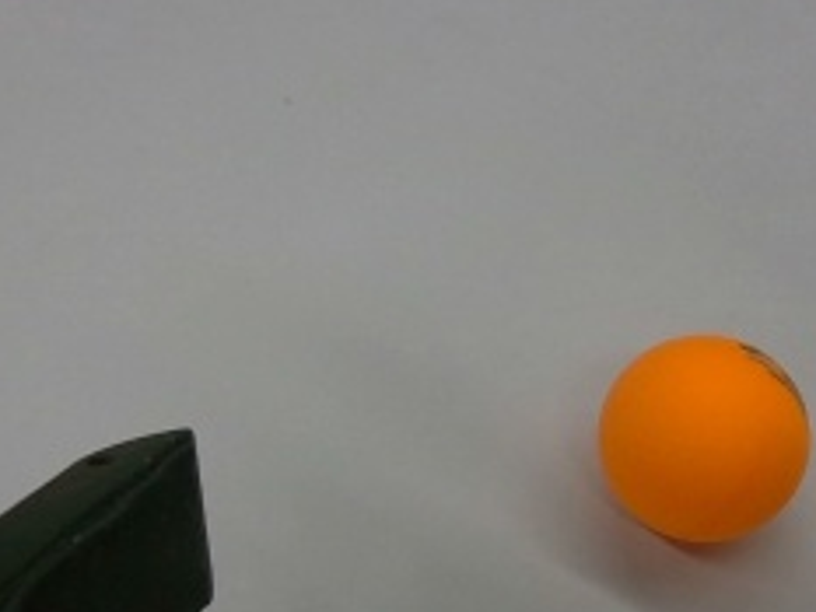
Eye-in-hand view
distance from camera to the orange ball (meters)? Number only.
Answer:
0.135
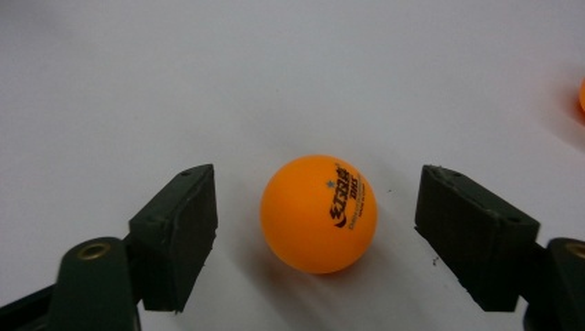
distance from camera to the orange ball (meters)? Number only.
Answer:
0.086
